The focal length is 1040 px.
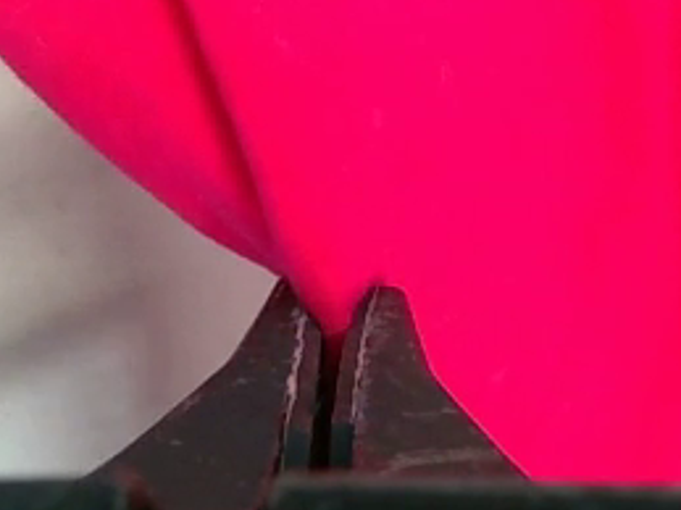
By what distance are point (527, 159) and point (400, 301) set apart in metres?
0.052

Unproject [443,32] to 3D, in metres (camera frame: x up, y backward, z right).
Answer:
(0.037, -0.168, 0.017)

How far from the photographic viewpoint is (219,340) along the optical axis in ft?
0.803

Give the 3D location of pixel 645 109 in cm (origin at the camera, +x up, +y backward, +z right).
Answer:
(2.8, -19.1, 5.8)

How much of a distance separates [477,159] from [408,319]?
5.0cm

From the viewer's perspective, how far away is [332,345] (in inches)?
4.79

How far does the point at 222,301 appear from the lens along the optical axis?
0.800 ft

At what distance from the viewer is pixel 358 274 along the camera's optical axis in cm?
14.2

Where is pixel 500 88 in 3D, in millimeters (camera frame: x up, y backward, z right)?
(29, -174, 28)

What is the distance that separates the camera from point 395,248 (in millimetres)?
151

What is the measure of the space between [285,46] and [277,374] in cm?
5.9

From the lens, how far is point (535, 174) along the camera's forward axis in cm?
17.8

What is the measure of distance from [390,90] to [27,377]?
12.3 centimetres

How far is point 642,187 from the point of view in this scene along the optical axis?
19.2 centimetres

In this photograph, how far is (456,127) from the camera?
0.548 ft

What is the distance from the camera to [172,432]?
0.305ft
